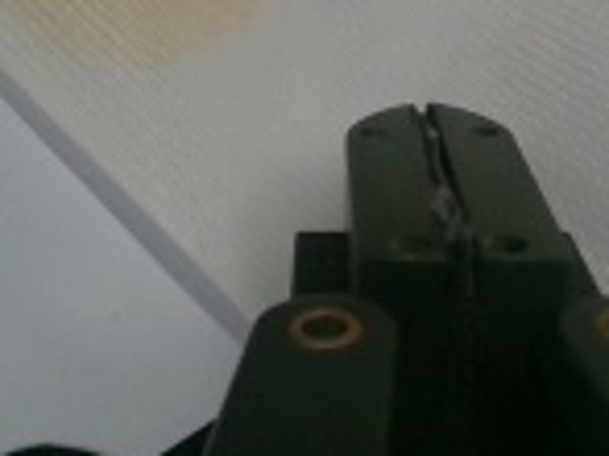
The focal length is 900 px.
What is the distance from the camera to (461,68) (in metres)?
0.120

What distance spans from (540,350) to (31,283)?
0.072 m

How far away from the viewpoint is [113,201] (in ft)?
0.395

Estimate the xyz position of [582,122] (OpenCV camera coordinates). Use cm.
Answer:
(3.7, -1.4, 11.6)

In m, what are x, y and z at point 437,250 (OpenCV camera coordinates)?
(0.011, 0.002, 0.073)

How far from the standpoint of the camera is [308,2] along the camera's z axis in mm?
126

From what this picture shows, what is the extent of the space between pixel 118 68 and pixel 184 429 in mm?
50

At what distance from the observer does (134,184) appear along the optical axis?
12.1 cm

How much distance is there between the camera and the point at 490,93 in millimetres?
119

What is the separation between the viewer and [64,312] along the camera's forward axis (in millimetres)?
117

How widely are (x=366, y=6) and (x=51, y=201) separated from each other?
0.051 metres

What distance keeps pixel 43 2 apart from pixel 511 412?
9.3 centimetres

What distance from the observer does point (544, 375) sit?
0.069 m

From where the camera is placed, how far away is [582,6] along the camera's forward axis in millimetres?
122

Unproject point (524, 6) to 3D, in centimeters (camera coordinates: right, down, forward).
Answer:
(3.1, -3.1, 12.2)

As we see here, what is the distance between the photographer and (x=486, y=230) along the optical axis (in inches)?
2.93
